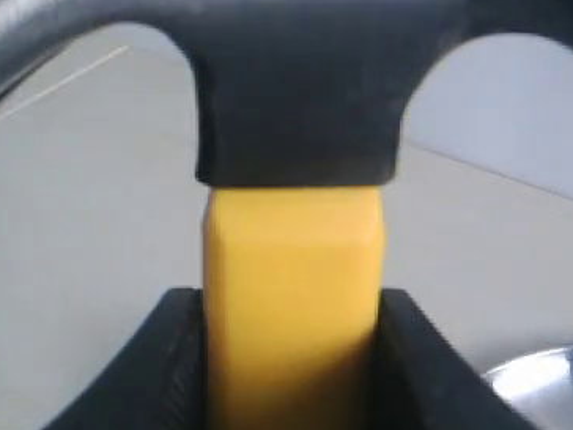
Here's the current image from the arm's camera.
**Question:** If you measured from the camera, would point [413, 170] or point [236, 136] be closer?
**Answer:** point [236, 136]

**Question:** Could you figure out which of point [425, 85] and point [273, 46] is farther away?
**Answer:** point [425, 85]

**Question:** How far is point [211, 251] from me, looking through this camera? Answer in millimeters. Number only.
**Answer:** 96

